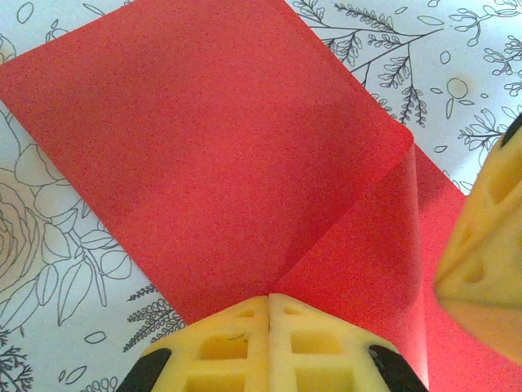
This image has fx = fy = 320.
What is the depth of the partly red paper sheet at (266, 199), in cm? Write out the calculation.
Actual span ≈ 9.8 cm
Opposite edges: (160, 289), (378, 105)
Apparent span = √((378 − 160)² + (289 − 105)²) = 285 px
Depth = focal length × actual span ÷ apparent span = 320 × 9.8 ÷ 285 = 11.0 cm
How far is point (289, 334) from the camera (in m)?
0.07
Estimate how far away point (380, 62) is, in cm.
12.2
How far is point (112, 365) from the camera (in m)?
0.09
